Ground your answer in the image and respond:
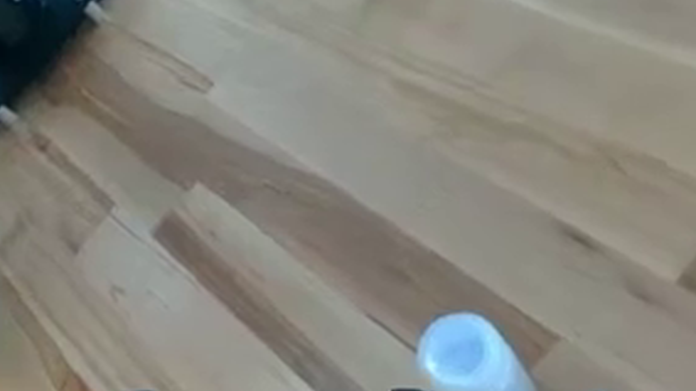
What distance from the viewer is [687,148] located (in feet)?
1.24

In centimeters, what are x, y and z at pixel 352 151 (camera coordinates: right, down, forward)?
(0.1, -2.3, 44.8)

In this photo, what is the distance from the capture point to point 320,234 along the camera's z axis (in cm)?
42.6

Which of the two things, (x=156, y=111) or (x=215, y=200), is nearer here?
(x=215, y=200)

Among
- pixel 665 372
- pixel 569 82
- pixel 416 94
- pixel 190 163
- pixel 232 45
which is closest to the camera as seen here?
pixel 665 372

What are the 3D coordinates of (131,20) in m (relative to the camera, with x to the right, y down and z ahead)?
(-0.163, -0.131, 0.596)

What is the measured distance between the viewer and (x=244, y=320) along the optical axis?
41.5 cm

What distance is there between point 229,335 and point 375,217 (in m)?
0.10

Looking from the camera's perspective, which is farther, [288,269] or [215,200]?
[215,200]

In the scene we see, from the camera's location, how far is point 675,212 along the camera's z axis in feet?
1.19

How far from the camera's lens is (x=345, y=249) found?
16.36 inches

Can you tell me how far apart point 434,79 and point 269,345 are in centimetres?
16.8

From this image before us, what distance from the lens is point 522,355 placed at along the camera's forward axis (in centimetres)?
35.3

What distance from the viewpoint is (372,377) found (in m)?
0.37

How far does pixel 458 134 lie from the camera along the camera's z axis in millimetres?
426

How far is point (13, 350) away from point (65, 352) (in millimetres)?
44

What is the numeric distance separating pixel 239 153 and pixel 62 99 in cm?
18.5

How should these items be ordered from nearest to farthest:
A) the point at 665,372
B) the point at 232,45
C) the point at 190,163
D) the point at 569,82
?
the point at 665,372
the point at 569,82
the point at 190,163
the point at 232,45

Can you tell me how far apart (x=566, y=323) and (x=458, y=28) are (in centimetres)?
18.5

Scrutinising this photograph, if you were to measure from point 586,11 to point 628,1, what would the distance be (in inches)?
0.74

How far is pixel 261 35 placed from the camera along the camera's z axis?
20.71 inches

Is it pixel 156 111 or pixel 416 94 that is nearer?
pixel 416 94

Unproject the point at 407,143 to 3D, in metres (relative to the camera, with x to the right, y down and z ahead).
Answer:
(0.029, -0.026, 0.436)
